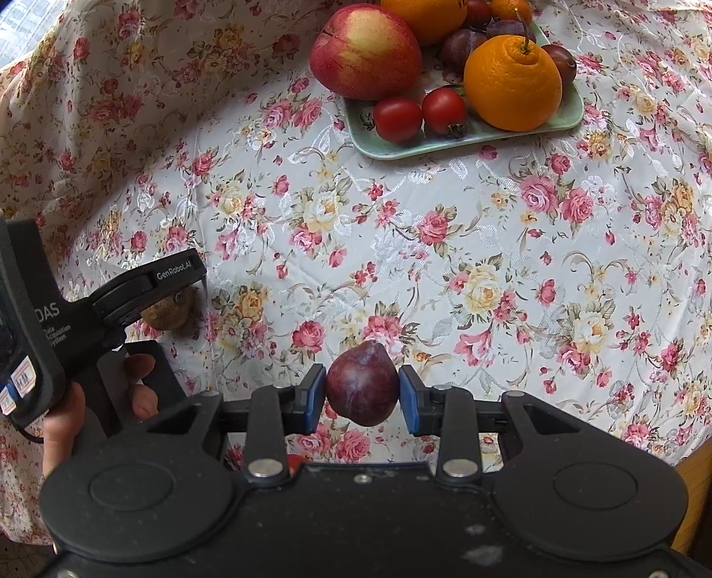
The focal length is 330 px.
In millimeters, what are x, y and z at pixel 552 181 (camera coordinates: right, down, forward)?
(129, -76, 194)

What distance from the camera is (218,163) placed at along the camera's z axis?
0.250 metres

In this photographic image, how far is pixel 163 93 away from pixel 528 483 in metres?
0.353

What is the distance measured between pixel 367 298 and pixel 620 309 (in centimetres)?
18.2

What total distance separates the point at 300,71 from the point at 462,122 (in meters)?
0.151

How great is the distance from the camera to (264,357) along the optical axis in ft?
0.768

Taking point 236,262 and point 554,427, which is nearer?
point 554,427

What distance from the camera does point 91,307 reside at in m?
0.119

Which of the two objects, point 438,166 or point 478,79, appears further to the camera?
point 438,166

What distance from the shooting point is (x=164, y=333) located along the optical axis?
0.844ft

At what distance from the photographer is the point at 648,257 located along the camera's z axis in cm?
17.6

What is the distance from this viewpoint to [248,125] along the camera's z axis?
244mm

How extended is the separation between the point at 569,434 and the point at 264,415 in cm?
7.3

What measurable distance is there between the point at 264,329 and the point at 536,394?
198mm

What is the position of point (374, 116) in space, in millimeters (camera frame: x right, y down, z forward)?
(6, -117, 200)

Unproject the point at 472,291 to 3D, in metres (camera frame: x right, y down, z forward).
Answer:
(0.069, -0.001, 0.206)

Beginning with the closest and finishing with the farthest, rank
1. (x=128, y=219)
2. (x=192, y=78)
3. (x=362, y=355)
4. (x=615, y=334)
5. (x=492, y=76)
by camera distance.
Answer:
(x=362, y=355) → (x=492, y=76) → (x=615, y=334) → (x=192, y=78) → (x=128, y=219)

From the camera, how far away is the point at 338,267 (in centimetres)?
22.5

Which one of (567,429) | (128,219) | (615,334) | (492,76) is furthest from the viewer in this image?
(128,219)

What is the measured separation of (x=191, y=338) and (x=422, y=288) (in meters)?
0.192

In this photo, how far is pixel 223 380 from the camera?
0.241 metres

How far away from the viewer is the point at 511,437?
0.071 m

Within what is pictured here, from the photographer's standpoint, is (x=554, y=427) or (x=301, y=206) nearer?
(x=554, y=427)
